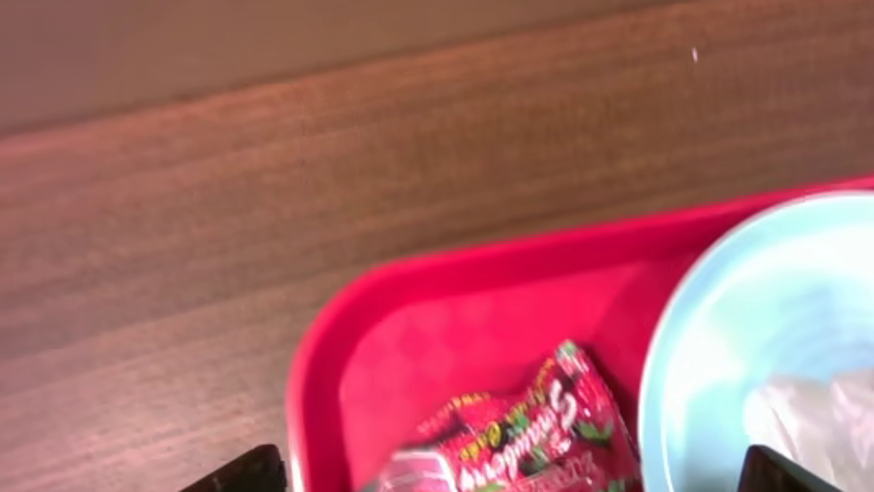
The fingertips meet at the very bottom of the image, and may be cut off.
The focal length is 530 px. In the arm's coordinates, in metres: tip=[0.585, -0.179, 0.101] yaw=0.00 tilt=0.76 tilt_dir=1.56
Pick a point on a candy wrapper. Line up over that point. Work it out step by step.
Candy wrapper: at (491, 464)
Spot straight below the gripper: (510, 463)
Gap right in the picture ≈ -0.006 m
Gap up in the picture ≈ 0.000 m
Picture right, in the arm's axes = (cos(yaw), sin(yaw)) = (cos(0.00), sin(0.00)) = (1.000, 0.000)
Picture up, in the arm's axes = (-sin(yaw), cos(yaw)) = (0.000, 1.000)
Move = gap right * picture right + gap up * picture up = -0.006 * (1.000, 0.000) + 0.000 * (0.000, 1.000) = (-0.006, 0.000) m
New position = tip + move = (0.585, -0.179) + (-0.006, 0.000) = (0.579, -0.179) m
Distance to move = sqrt((-0.006)^2 + 0.000^2) = 0.006 m
Lined up before the move (within 0.02 m)? 0.006 < 0.02, so yes
